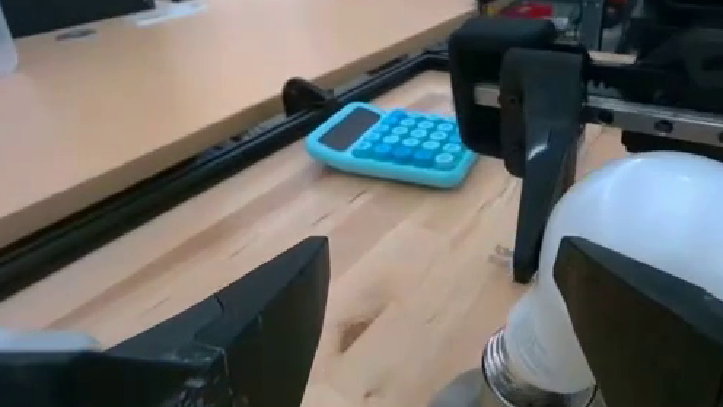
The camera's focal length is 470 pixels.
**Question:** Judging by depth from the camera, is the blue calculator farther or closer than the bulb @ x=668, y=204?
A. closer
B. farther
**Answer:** B.

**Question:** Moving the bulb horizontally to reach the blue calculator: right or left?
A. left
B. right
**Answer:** A.

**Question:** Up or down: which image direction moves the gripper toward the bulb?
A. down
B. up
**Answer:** B.

